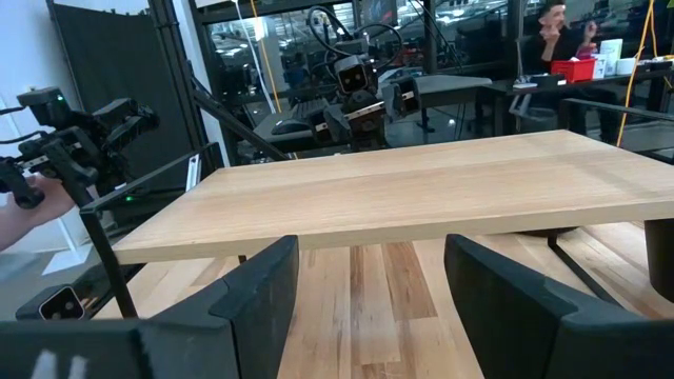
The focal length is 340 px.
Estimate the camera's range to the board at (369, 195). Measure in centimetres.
26.7
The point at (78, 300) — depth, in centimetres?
40.2
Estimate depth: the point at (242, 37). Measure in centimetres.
363.8
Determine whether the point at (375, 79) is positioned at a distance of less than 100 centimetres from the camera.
yes
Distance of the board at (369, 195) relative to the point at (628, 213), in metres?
0.164
